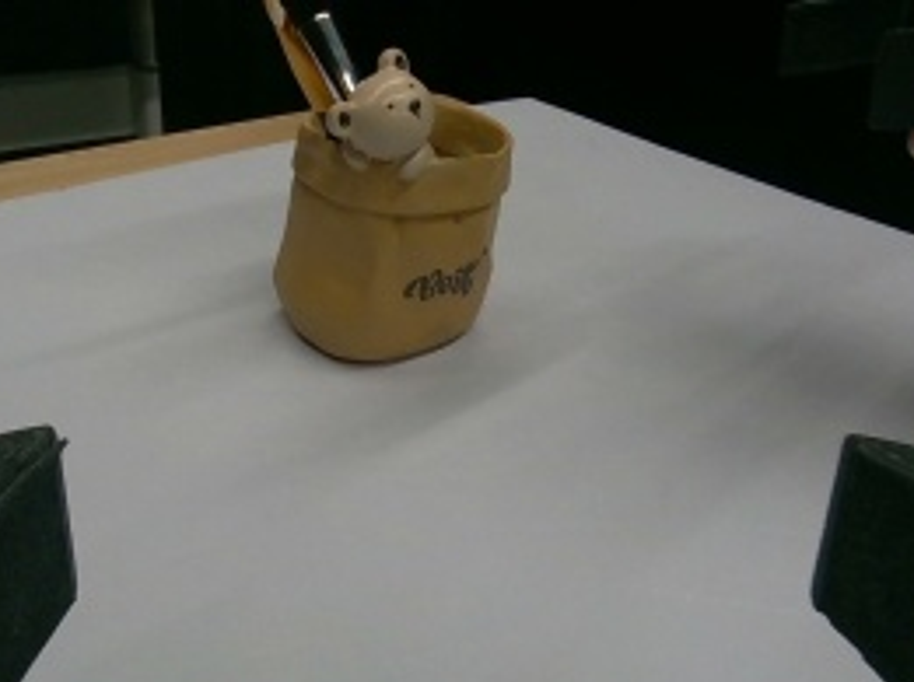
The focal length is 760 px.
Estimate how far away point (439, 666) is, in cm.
18.8
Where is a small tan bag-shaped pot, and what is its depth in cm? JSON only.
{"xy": [383, 271], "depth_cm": 26.2}
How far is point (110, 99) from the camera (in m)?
1.659
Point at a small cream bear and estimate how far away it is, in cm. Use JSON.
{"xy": [383, 120], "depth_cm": 22.7}
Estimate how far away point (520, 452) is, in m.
0.257
